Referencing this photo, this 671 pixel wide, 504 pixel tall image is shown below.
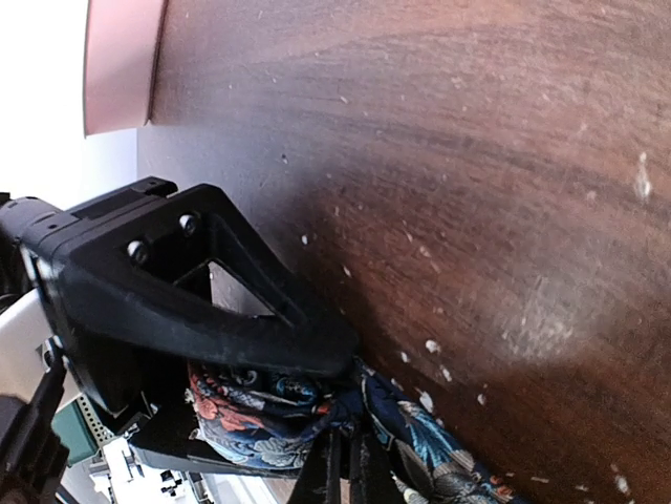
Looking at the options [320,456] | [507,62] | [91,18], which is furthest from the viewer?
[91,18]

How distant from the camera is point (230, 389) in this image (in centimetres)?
9.2

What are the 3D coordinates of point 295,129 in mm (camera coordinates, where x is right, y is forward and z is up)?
(-14, 108, 38)

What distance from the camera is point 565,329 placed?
51mm

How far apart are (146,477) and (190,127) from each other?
3933mm

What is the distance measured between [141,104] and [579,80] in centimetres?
42.9

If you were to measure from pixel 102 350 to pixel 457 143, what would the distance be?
0.388ft

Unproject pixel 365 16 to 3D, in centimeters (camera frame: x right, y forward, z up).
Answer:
(0.6, 7.5, 5.8)

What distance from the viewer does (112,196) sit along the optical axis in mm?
107

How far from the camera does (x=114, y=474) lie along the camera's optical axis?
2.625 metres

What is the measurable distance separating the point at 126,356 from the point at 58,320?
28 mm

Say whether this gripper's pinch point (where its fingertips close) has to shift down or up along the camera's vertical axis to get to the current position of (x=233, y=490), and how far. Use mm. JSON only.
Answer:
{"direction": "down", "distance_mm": 203}

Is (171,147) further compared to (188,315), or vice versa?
(171,147)

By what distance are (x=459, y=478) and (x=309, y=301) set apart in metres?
0.060

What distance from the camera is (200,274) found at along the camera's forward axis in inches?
5.39

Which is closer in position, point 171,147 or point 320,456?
point 320,456

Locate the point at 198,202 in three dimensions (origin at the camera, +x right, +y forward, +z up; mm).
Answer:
(-46, 109, 15)

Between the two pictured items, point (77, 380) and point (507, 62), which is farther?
point (77, 380)

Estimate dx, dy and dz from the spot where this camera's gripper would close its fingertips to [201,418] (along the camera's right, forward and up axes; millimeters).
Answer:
(-43, 0, 5)

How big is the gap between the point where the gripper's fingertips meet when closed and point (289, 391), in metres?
0.022

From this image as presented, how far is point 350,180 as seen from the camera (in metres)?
0.090

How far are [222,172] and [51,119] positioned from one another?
0.572m

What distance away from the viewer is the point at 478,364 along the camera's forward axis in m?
0.066

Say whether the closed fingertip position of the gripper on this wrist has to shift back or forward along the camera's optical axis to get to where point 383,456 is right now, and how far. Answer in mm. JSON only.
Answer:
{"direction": "back", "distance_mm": 20}

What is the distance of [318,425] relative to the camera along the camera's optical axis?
0.286ft

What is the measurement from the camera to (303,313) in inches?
3.67

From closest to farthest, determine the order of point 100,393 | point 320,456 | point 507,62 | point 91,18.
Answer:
1. point 507,62
2. point 320,456
3. point 100,393
4. point 91,18
